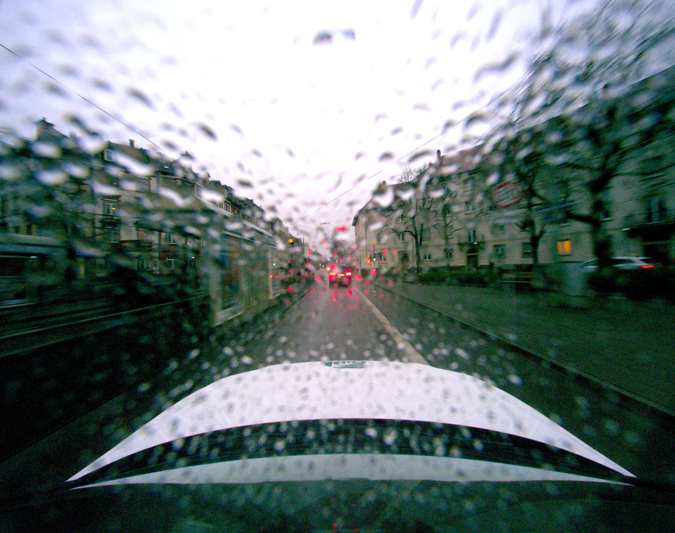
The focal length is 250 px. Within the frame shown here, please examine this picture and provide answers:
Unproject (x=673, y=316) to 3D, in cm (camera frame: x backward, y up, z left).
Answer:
(-543, -110, -712)

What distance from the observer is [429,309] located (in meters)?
8.68

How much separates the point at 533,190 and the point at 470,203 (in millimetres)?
1231

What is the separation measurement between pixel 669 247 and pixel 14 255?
39.9 m

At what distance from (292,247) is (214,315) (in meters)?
9.74

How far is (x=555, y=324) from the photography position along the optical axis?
5464 millimetres

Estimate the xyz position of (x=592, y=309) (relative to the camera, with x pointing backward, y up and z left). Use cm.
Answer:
(-677, -117, -671)

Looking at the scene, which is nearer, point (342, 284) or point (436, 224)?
point (342, 284)

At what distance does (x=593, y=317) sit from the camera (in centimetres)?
599

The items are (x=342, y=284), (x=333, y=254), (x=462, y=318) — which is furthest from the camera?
(x=333, y=254)

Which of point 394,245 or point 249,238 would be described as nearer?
point 249,238

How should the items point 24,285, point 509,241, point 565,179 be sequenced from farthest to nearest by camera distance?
1. point 509,241
2. point 24,285
3. point 565,179

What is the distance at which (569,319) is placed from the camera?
5.80 meters

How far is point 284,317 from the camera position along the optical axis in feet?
25.3

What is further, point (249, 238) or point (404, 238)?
point (404, 238)

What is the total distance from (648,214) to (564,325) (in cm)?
2594

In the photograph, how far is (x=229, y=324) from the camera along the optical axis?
5.57 metres

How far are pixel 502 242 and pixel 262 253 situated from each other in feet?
104

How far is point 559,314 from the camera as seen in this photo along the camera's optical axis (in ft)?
20.9

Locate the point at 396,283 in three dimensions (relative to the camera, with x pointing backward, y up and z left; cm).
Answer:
(-2077, -148, -443)

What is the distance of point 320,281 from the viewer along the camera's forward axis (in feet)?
89.5

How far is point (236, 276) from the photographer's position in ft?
19.4

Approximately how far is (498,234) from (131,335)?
35.8m
